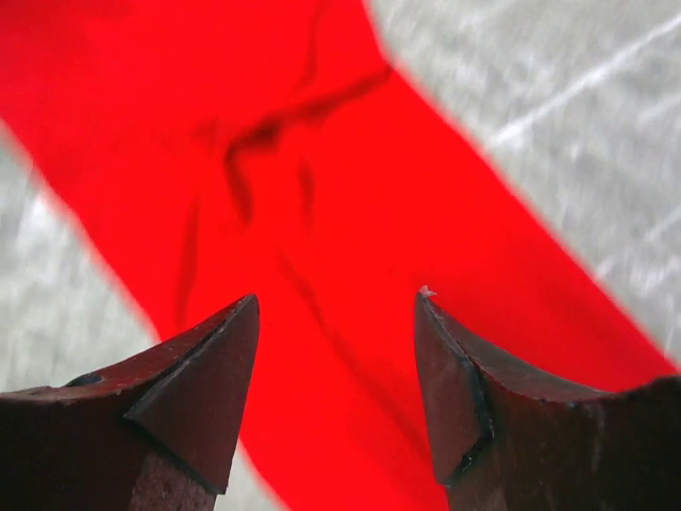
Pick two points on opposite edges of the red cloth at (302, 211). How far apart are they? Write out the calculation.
Real size: about 24.1 cm
Edges: (153, 321), (437, 113)
Size in pixels = sqrt((437 - 153)^2 + (321 - 113)^2) = 352 px
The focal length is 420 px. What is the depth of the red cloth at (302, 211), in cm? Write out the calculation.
Depth = focal length * real size / size in pixels = 420 * 24.1 / 352 = 28.8 cm
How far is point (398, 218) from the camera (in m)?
0.28
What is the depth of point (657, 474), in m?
0.04
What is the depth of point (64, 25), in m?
0.28
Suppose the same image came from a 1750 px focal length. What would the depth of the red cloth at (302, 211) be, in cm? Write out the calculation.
Depth = focal length * real size / size in pixels = 1750 * 24.1 / 352 = 119.8 cm
